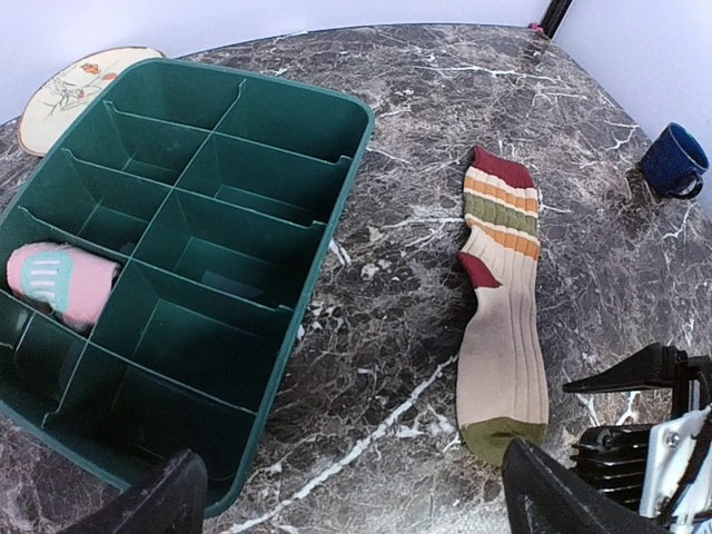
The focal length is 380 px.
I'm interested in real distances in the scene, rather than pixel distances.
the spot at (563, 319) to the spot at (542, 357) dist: 48 millimeters
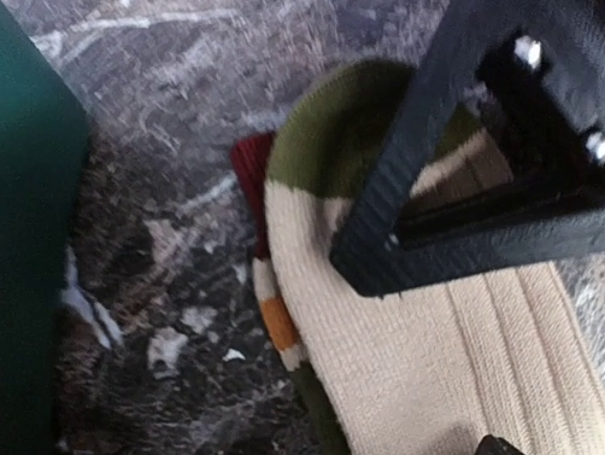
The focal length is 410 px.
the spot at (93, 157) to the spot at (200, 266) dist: 64 millimeters
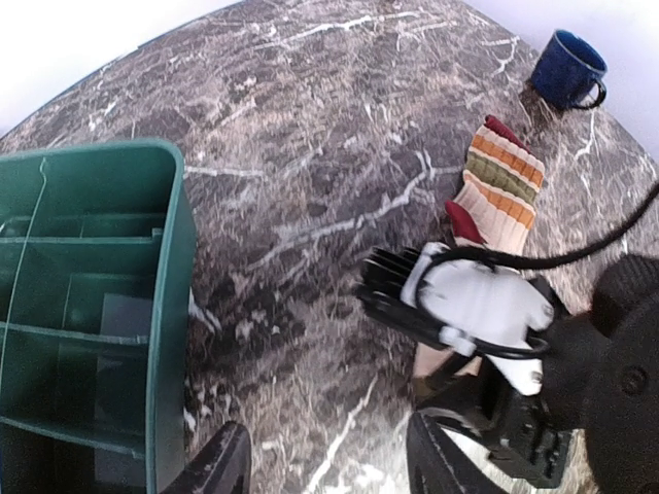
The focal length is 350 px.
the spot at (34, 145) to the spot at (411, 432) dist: 435 millimeters
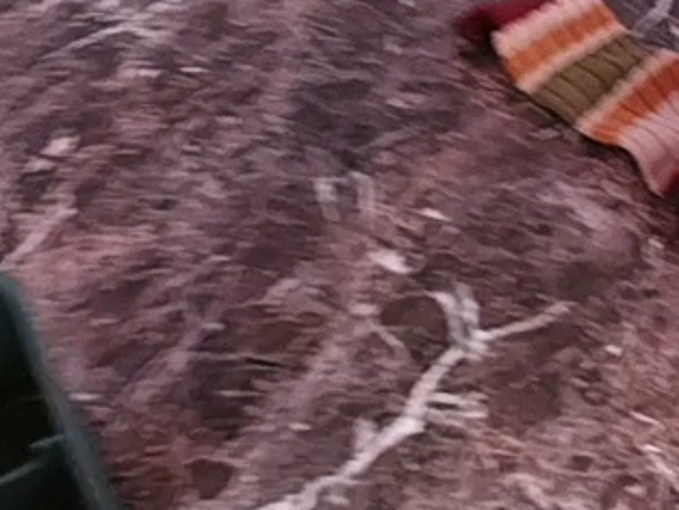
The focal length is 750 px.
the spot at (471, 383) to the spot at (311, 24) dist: 206 millimeters
